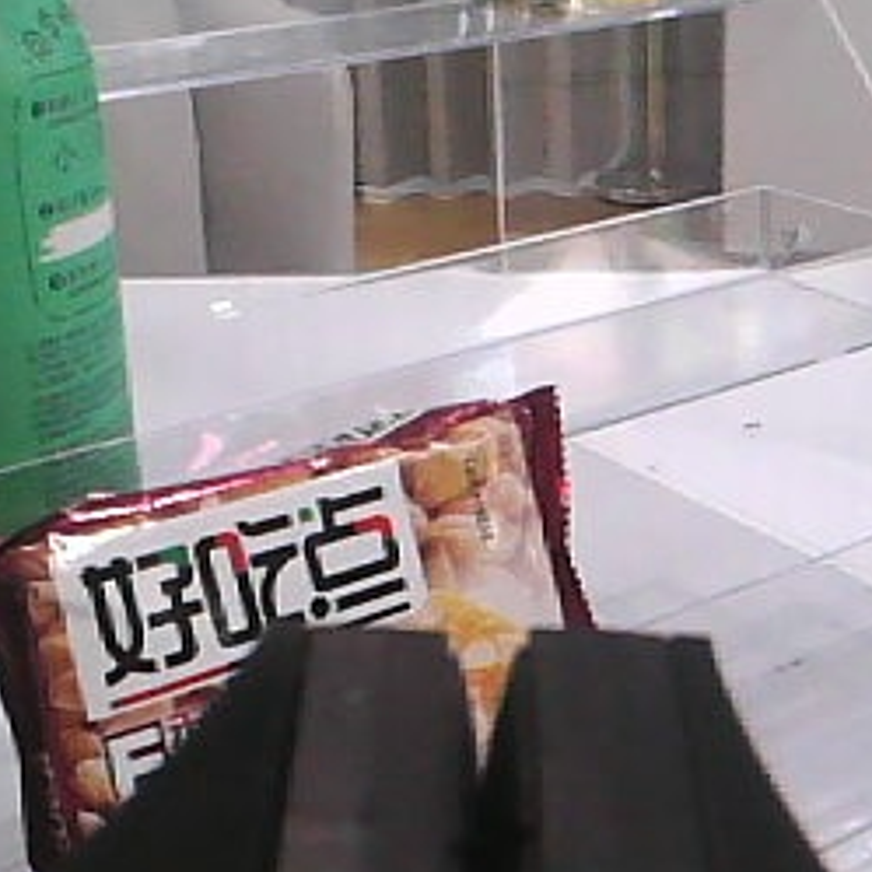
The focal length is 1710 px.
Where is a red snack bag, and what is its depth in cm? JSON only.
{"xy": [117, 611], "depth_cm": 34.3}
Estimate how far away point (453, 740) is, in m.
0.102
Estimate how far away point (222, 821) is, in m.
0.090
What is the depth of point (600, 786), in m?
0.094
